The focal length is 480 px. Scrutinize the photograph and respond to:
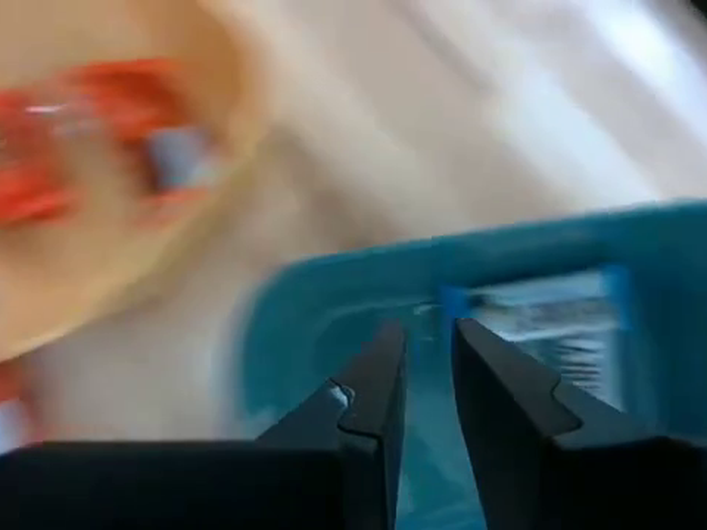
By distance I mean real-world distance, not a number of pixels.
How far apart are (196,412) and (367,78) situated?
188 mm

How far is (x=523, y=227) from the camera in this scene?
16.2 centimetres

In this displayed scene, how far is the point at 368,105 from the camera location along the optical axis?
251mm

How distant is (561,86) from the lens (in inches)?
9.97

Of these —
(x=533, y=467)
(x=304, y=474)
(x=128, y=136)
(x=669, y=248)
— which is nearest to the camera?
(x=304, y=474)

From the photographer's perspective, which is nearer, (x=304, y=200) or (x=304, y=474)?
(x=304, y=474)

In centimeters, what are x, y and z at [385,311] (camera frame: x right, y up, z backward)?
(1.6, -2.3, -23.6)

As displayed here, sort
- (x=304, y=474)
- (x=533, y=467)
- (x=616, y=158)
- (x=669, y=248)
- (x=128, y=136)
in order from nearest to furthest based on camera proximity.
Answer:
(x=304, y=474) → (x=533, y=467) → (x=669, y=248) → (x=128, y=136) → (x=616, y=158)

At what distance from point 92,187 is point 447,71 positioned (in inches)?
7.40

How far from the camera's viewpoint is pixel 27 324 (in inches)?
7.05

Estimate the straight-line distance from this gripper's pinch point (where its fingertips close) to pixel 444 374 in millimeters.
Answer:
132

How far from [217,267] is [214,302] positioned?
17 millimetres

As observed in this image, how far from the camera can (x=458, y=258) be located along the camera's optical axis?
181 millimetres

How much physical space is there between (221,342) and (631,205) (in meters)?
0.22

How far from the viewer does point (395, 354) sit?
85mm

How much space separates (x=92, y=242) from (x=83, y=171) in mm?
35

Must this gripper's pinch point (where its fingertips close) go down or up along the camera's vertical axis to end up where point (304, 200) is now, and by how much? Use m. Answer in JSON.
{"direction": "up", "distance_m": 0.050}

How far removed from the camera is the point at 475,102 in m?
0.25

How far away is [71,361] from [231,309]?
7.7 centimetres

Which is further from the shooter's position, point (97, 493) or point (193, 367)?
point (193, 367)

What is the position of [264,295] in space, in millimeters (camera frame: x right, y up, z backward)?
(-29, -10, -159)

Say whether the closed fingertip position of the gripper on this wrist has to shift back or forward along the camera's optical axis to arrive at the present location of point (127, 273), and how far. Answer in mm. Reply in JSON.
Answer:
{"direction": "forward", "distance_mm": 54}

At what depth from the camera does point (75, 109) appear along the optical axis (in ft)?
0.80

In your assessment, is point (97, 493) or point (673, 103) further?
point (673, 103)

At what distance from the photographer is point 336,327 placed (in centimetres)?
23.3

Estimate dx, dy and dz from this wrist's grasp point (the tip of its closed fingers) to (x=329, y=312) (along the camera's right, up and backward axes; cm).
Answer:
(-3.1, -0.5, -12.2)

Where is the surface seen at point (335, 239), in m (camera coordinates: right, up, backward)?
(-0.009, 0.013, -0.244)
